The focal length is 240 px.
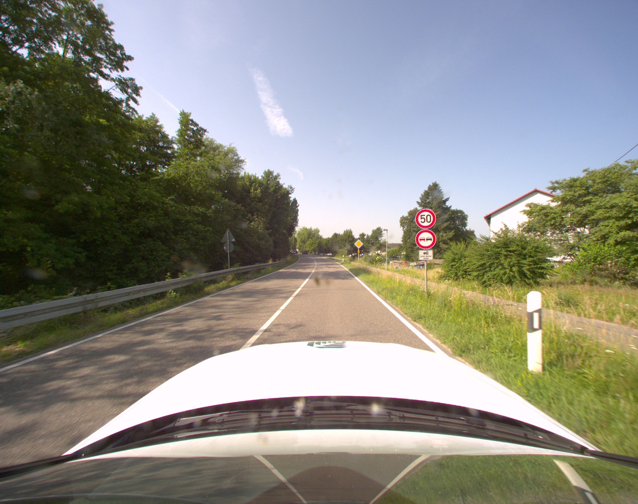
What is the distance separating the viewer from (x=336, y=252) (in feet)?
244

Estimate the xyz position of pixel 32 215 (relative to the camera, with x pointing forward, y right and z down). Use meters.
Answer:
(11.48, -14.00, -1.68)

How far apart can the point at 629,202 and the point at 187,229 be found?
23.3 meters

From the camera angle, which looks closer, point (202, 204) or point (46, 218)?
point (46, 218)

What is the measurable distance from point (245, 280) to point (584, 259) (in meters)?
15.2

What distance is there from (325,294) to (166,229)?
45.5ft

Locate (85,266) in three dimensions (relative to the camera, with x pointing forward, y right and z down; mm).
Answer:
(13256, -13219, 863)

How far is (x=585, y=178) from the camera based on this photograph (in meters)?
11.1

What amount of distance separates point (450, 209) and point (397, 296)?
200 ft

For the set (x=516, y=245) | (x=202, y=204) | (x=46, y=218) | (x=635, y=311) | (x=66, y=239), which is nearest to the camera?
(x=635, y=311)

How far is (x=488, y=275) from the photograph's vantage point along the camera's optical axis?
11.3 metres

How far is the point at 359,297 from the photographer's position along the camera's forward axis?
848cm

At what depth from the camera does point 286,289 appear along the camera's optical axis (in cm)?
1047

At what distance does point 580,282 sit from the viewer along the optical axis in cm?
996

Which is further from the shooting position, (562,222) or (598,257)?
(562,222)

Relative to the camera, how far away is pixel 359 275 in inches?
596

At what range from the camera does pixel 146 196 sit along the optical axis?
15.5 m

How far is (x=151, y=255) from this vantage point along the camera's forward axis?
50.9ft

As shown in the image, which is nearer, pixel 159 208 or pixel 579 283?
pixel 579 283

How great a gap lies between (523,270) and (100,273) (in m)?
22.0

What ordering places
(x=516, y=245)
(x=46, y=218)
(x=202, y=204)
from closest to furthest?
1. (x=516, y=245)
2. (x=46, y=218)
3. (x=202, y=204)

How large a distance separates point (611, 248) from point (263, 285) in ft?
53.1

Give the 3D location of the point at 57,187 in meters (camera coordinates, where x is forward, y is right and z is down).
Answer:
(12.82, -14.27, -3.33)
